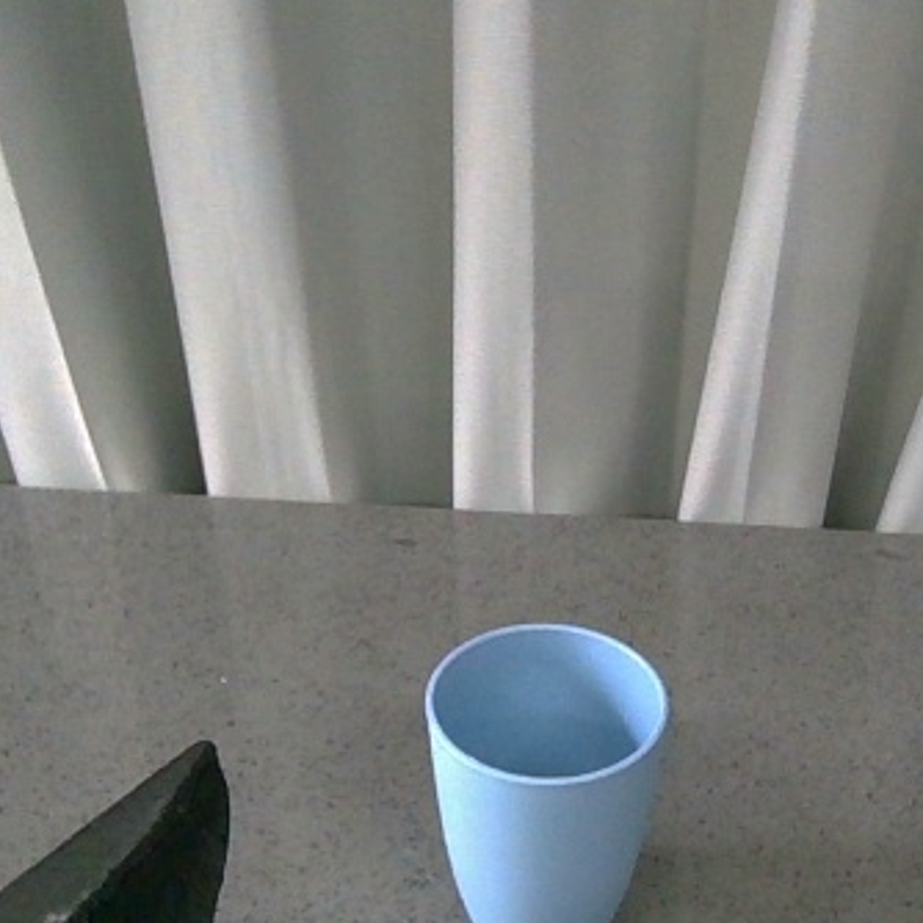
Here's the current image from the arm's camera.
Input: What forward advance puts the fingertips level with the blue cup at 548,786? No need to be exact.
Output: 0.17 metres.
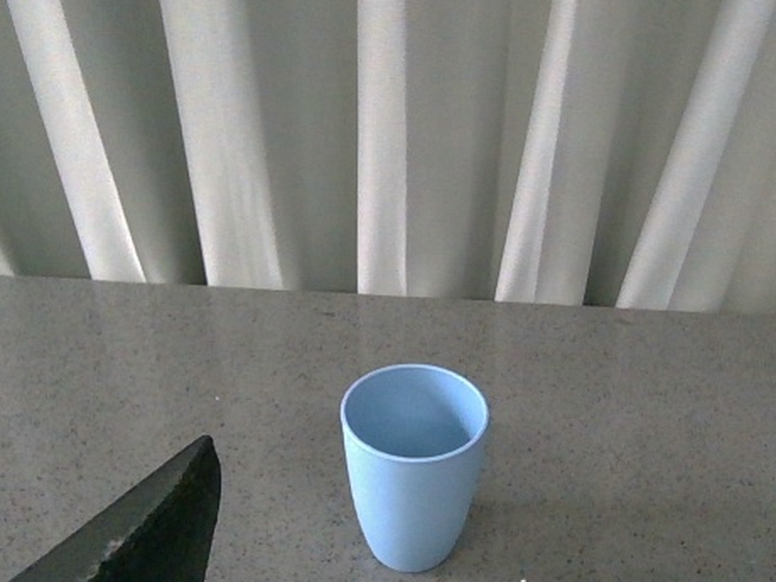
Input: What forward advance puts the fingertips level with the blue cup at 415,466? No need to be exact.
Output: 0.17 metres.
